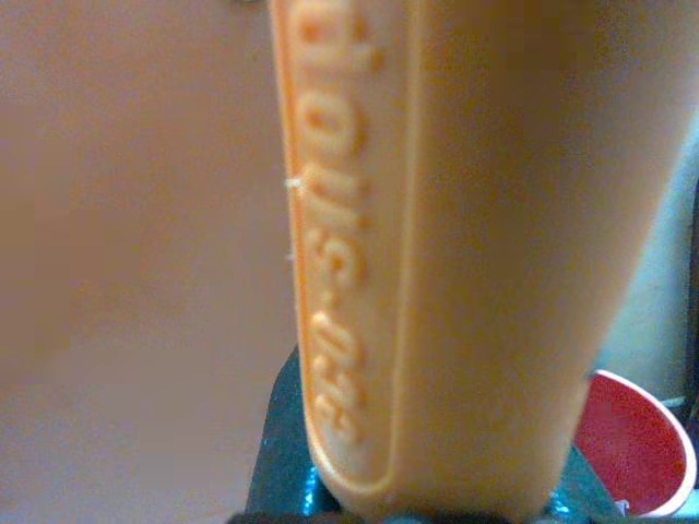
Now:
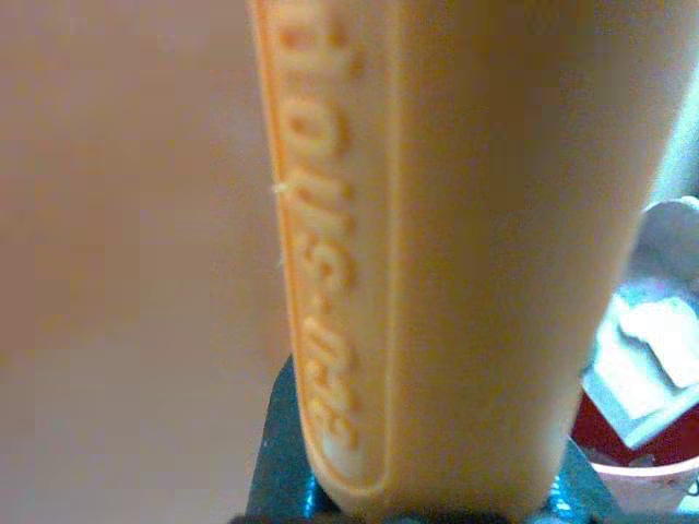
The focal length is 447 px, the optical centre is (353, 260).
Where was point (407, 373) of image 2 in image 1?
moved
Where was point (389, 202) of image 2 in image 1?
moved
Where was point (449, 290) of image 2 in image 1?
moved
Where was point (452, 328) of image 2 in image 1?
moved
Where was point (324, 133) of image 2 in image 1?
moved
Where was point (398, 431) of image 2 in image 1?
moved
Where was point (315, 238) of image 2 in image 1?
moved
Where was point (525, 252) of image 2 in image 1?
moved
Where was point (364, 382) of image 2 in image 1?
moved
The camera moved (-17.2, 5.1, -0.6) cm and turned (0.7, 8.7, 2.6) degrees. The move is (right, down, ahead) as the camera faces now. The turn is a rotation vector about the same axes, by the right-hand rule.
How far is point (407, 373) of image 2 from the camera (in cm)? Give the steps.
Match in image 1: it moved, so can't triangulate
Estimated depth ≈ 5.7 cm
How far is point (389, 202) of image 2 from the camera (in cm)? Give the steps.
Match in image 1: it moved, so can't triangulate
Estimated depth ≈ 5.1 cm
